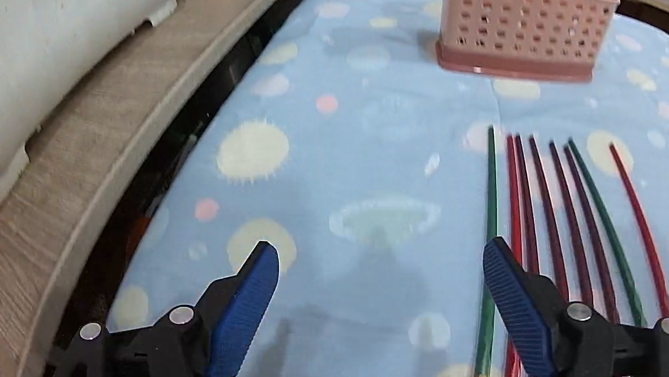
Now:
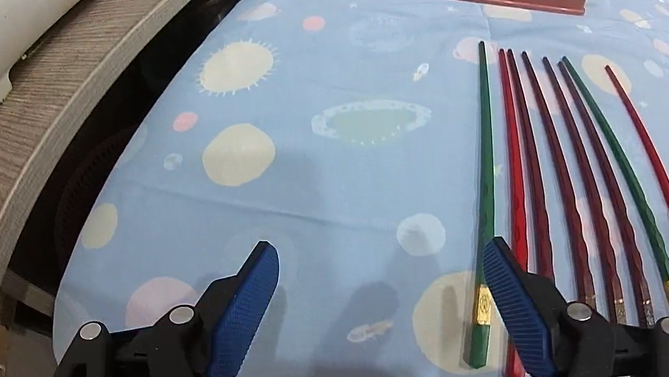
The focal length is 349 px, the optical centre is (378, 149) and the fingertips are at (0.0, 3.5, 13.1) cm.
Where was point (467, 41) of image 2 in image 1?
[477, 126]
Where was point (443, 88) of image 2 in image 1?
[453, 183]
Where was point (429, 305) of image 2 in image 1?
out of view
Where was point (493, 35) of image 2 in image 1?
[502, 117]
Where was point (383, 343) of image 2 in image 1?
out of view
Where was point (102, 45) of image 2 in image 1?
[119, 131]
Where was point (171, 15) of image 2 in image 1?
[187, 98]
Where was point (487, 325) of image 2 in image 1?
out of view
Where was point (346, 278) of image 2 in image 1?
[363, 370]
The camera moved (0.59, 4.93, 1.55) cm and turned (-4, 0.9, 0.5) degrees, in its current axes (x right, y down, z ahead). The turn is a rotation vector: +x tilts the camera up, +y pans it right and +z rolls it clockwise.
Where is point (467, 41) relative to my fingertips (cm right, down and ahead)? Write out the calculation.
Match in image 1: (477, 126)
Lens distortion: too large to triangulate
Depth by eye ≈ 27.7 cm
Right of the camera ≈ 7.4 cm
Down from the camera ≈ -9.1 cm
From the fingertips = (right, down, depth) - fingertips = (7.4, -9.1, 27.7) - (0.0, 3.5, 13.1) = (7.4, -12.6, 14.6) cm
Would the fingertips close on that exact spot? no
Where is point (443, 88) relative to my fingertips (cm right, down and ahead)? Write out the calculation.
Match in image 1: (453, 183)
Lens distortion: small
Without the rotation = (453, 183) rotated by (4, -0.9, -0.5) degrees = (447, 158)
Parallax in y = 158 - 88 = 70 px
Pixels from centre = 158 - 149 = 9 px
Depth = (focal length × move down - pixels from centre × move ahead) / parallax = (349 × 4.93 - 9 × 1.55) / 70 = (1720.57 - 13.95) / 70 = 1706.62 / 70 = 24.4 cm
Right of the camera = (x - centre x) × depth / focal length = (443 - 378) × 24.4 / 349 = 4.5 cm
Down from the camera = (y - centre y) × depth / focal length = (88 - 149) × 24.4 / 349 = -4.3 cm
From the fingertips = (right, down, depth) - fingertips = (4.5, -4.3, 24.4) - (0.0, 3.5, 13.1) = (4.5, -7.8, 11.3) cm
Would the fingertips close on that exact spot? no
